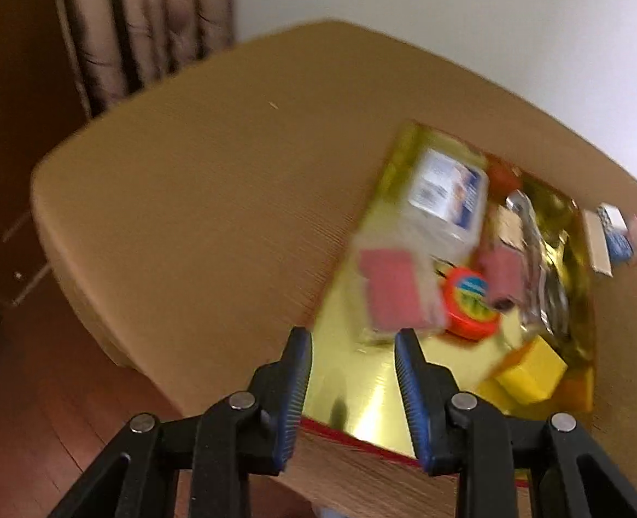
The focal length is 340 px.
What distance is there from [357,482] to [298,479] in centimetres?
3.9

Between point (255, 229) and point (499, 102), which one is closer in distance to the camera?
point (255, 229)

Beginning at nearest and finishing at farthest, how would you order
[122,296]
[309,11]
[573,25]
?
1. [122,296]
2. [573,25]
3. [309,11]

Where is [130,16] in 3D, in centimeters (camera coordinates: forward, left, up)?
(57.5, 49.2, 58.7)

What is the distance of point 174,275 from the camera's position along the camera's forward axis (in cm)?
26.3

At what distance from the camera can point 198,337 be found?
24.0 cm

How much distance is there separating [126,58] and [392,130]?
30.74 inches

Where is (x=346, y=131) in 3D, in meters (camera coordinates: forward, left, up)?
(0.369, -0.031, 0.148)

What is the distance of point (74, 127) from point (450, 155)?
3.198 ft

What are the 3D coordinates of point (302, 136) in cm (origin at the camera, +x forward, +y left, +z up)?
(36.0, 2.0, 13.7)

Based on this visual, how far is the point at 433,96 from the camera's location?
0.433m

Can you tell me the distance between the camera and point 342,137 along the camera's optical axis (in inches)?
14.31

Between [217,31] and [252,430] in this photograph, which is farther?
[217,31]

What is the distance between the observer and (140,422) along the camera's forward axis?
0.235 feet

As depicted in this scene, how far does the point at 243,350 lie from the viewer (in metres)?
0.237

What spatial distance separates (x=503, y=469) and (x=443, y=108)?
46.5 centimetres

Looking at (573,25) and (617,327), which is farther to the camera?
(573,25)

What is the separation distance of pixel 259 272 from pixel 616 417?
36.9cm

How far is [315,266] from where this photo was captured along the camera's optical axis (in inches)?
10.84

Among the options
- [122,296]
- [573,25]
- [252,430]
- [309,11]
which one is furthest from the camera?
[309,11]

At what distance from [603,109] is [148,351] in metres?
0.736

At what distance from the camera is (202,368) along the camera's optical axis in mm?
228

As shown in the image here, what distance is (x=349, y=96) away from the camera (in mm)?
410
